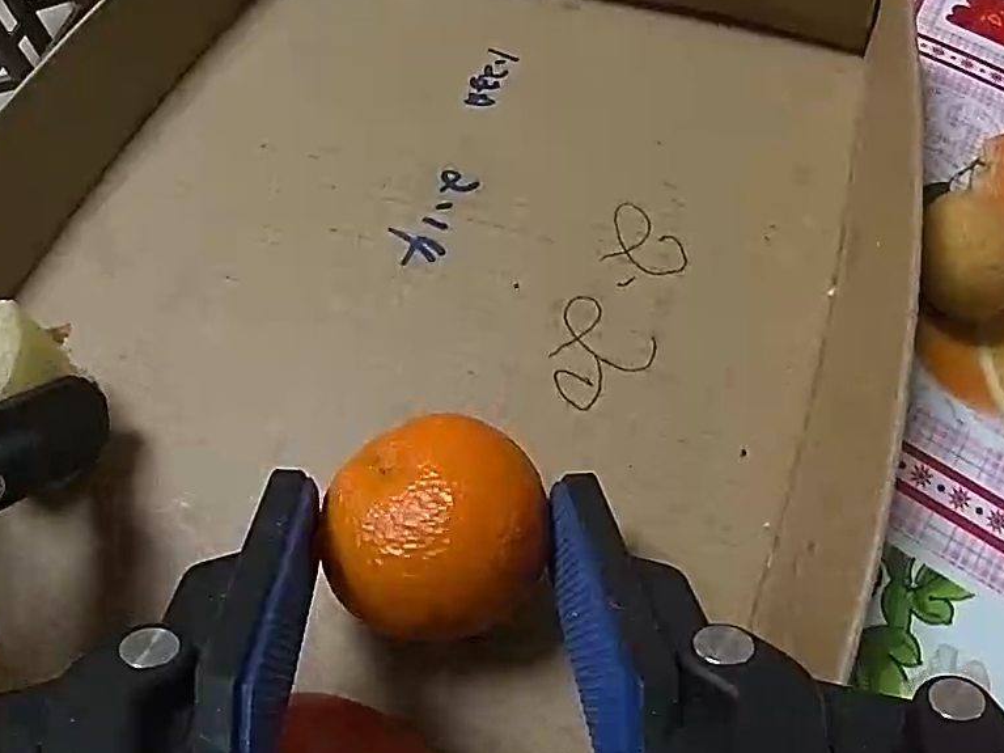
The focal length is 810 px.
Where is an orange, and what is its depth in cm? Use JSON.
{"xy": [437, 517], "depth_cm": 10.7}
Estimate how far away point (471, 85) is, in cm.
20.6
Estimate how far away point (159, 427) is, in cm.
16.7
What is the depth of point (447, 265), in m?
0.17
